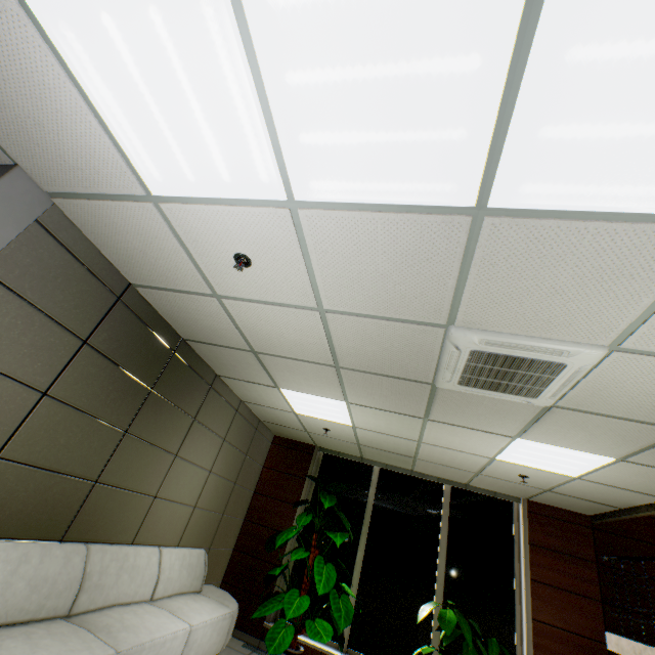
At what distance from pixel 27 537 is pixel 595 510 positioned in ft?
24.1

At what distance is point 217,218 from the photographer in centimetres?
215

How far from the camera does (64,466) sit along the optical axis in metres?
2.88

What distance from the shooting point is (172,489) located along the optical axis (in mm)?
4285

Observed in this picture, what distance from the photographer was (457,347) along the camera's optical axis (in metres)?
2.51

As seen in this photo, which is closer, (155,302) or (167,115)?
(167,115)

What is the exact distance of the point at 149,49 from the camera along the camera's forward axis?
1410 millimetres

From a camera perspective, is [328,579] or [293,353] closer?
[293,353]

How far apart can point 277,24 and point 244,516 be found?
7248 millimetres

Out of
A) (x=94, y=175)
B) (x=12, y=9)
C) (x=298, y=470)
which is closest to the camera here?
(x=12, y=9)

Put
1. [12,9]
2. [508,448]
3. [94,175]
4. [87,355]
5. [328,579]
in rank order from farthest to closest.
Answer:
[328,579] > [508,448] > [87,355] > [94,175] > [12,9]

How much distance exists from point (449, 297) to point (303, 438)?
17.8 feet

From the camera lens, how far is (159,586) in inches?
154

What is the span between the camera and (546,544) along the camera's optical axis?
5.51 meters

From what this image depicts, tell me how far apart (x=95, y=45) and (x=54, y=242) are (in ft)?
5.43

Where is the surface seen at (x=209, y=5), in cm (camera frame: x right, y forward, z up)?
(-44, 123, 121)

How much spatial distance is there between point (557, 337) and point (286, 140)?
6.82ft

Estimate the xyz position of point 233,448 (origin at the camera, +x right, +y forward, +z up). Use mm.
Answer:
(-1621, 5668, -2099)

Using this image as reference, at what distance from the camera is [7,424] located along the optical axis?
2422 mm

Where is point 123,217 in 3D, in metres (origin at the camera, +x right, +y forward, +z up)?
(-1.50, 2.41, 0.81)

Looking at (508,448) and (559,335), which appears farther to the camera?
(508,448)

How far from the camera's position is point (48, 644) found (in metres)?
2.31

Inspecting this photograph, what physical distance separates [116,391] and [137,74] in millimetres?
2803
